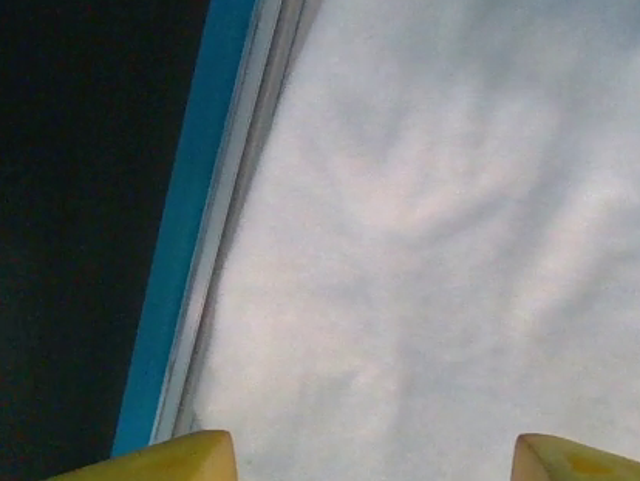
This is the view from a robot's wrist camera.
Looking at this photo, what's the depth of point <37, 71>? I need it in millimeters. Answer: Estimated at 219 millimeters.
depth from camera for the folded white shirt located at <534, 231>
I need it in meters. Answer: Looks like 0.149 meters.
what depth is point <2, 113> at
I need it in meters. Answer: It's 0.213 meters away.
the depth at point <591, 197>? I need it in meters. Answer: Close to 0.141 meters.
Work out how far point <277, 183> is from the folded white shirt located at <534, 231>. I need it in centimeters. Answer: Close to 7.1 centimeters.
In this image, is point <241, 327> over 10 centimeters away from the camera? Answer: yes
